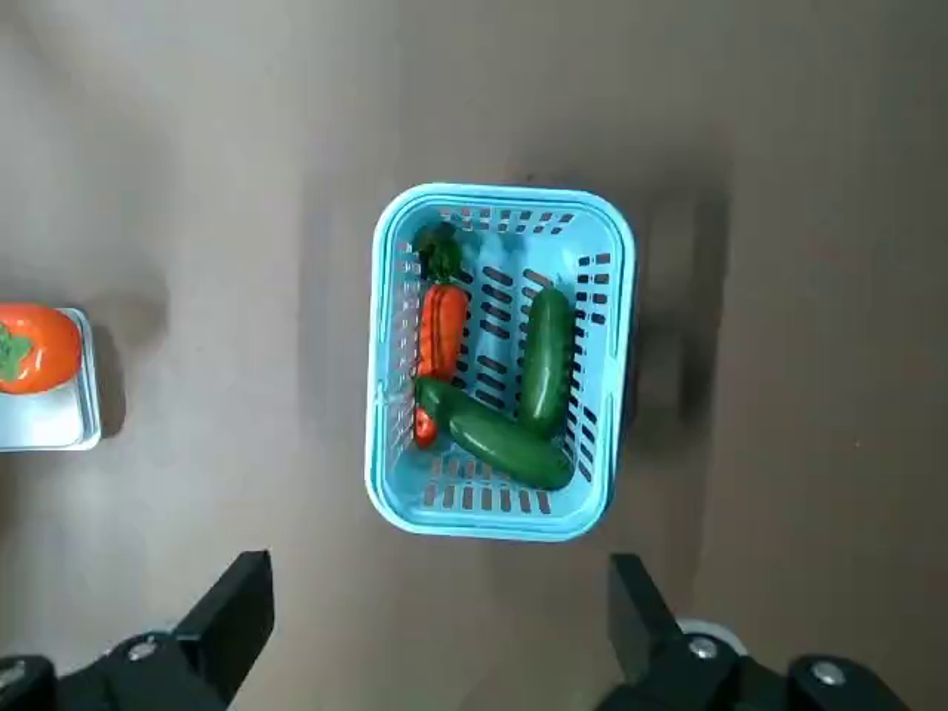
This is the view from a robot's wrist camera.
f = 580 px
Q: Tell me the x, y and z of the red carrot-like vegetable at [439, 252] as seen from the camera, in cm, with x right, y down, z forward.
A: (-3.5, -10.2, 55.3)
